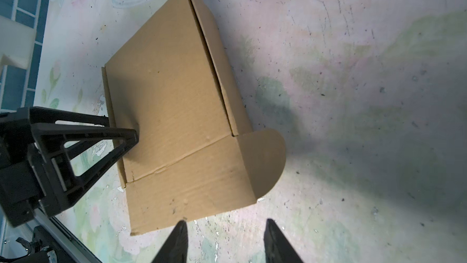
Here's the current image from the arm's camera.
Q: Is the box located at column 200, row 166 less than 44 mm away from the gripper tips or not?
A: no
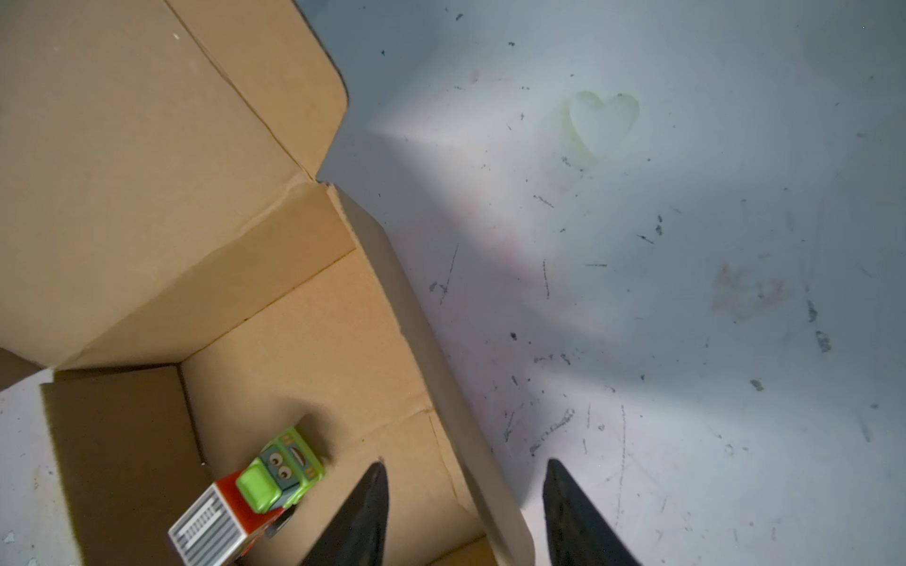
Q: Is the box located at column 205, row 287 less than 70 mm away from the gripper tips or not?
A: no
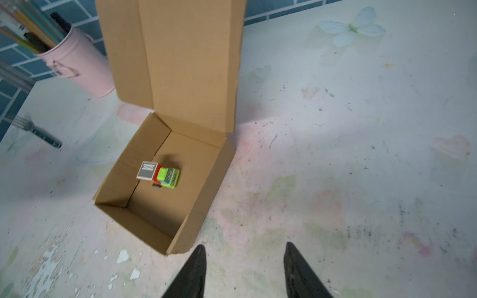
Q: Is the box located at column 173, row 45 less than 100 mm away from the gripper tips or not?
A: no
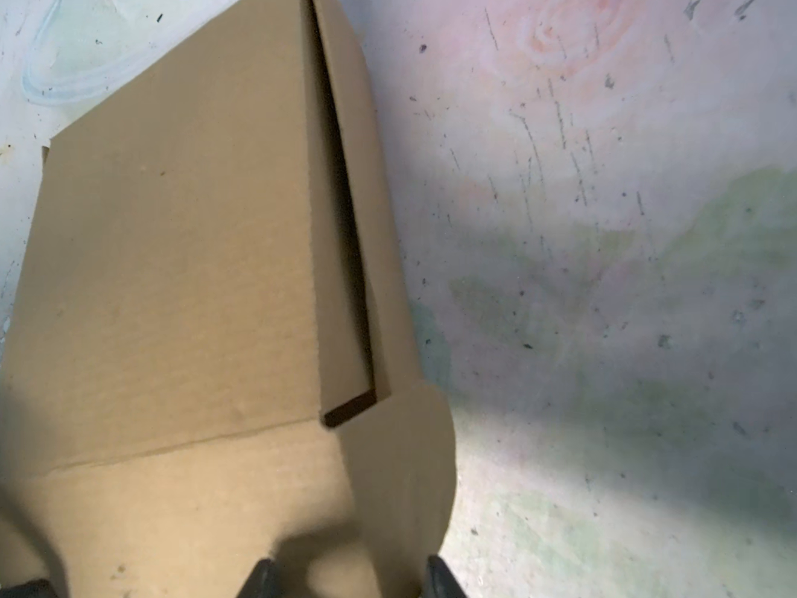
Q: Is the box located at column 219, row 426 less than 30 mm away from the gripper tips or not?
A: no
